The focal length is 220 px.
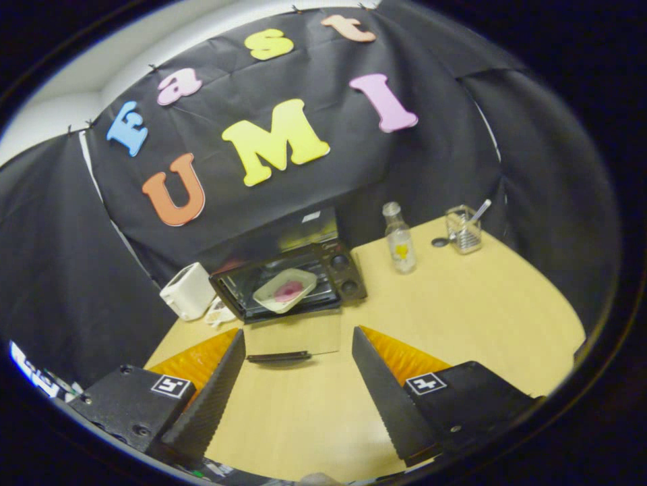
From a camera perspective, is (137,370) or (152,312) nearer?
(137,370)

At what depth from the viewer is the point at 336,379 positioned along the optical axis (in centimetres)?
29.6

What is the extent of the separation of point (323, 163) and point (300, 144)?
0.118 metres

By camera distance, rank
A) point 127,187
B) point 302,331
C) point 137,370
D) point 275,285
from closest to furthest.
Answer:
point 137,370, point 302,331, point 275,285, point 127,187

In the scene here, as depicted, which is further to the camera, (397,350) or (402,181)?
(402,181)

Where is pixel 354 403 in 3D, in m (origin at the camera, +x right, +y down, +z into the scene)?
(0.061, 0.275, 0.238)

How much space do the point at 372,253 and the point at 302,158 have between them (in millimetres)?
445

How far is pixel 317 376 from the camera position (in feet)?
1.030

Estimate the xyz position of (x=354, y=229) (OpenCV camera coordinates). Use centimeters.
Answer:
(12.0, -5.7, 81.2)

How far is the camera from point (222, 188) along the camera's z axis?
74.9 centimetres

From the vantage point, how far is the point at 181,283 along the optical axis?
603 millimetres

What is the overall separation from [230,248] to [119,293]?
612 mm

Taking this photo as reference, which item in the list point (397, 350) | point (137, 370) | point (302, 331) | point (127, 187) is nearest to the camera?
point (137, 370)

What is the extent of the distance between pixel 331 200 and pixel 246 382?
692 mm

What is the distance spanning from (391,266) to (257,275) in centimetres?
37.6

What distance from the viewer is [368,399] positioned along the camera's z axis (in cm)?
23.9

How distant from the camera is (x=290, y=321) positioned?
0.489m

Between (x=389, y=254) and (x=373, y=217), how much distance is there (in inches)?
8.98

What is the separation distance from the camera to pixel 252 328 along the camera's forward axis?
497 millimetres

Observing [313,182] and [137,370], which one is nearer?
[137,370]

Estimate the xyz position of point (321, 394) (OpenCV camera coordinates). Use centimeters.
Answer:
(0.7, 28.2, 27.2)

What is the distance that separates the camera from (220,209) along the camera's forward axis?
0.777 m

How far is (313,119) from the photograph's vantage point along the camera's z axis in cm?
67.0
